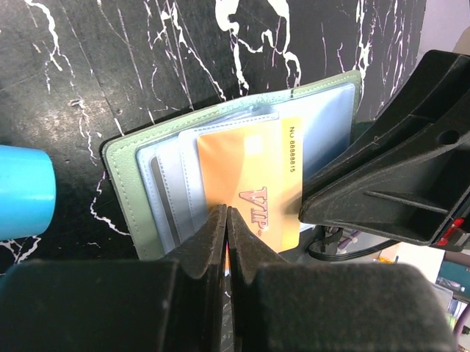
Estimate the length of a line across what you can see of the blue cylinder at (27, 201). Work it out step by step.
True size: about 2.4 cm
Edge pixels: (27, 149), (27, 236)
Size in pixels = 236 - 149 = 87 px
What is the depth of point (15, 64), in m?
0.08
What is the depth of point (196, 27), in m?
0.13
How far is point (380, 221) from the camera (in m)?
0.17
